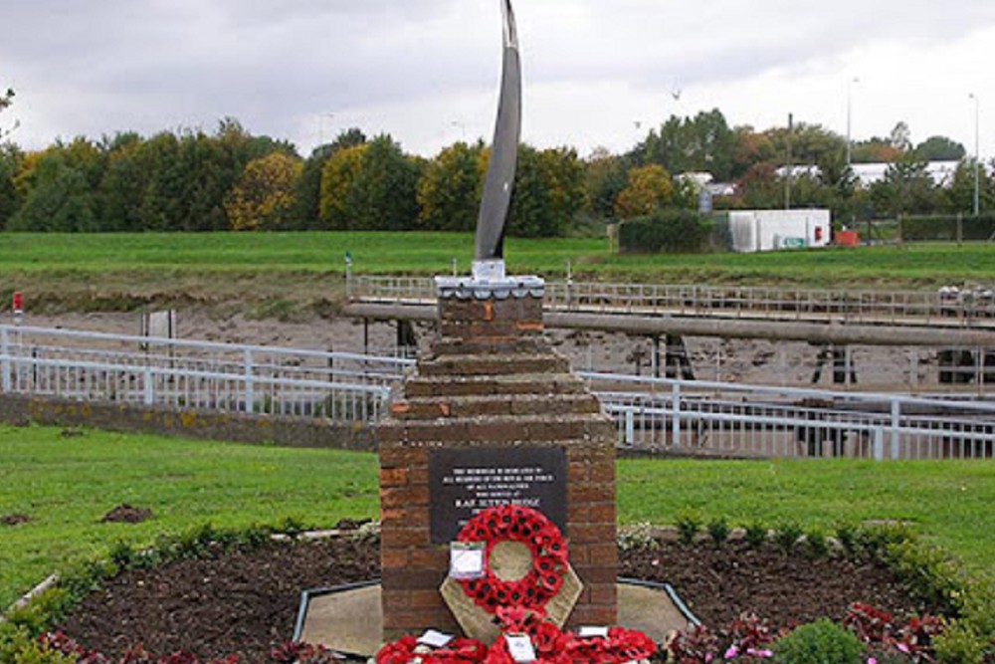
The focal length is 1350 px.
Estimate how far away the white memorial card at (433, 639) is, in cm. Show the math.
Opposite edges: (421, 635), (449, 643)
Physical size ≈ 16.5 cm
Apparent size = √((449 − 421)² + (643 − 635)²) = 29 px
Depth = focal length × physical size / apparent size = 1350 × 16.5 / 29 = 768.1 cm
